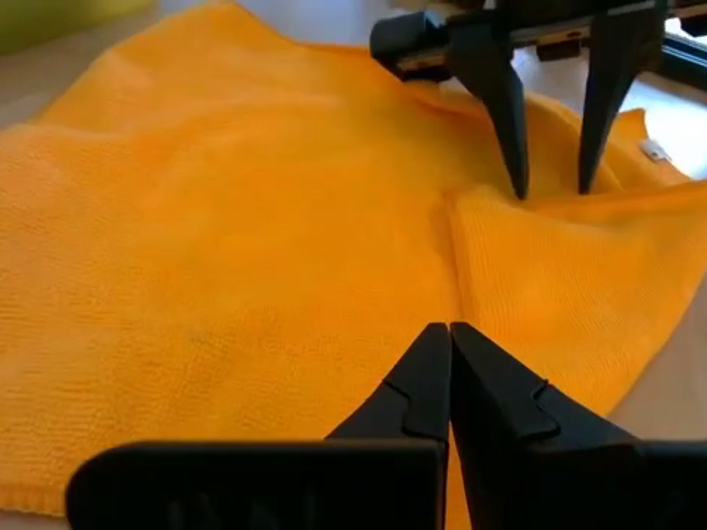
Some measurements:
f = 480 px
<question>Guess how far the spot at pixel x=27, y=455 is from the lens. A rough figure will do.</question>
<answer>About 13 cm.</answer>
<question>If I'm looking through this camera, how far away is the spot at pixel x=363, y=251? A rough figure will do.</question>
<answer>About 20 cm.</answer>
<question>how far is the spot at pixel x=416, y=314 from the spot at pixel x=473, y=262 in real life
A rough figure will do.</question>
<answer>About 4 cm.</answer>
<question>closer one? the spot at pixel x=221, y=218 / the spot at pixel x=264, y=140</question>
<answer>The spot at pixel x=221, y=218.</answer>
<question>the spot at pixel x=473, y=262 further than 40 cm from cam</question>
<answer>No.</answer>
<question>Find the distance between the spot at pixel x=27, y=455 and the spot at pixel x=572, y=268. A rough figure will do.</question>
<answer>About 20 cm.</answer>
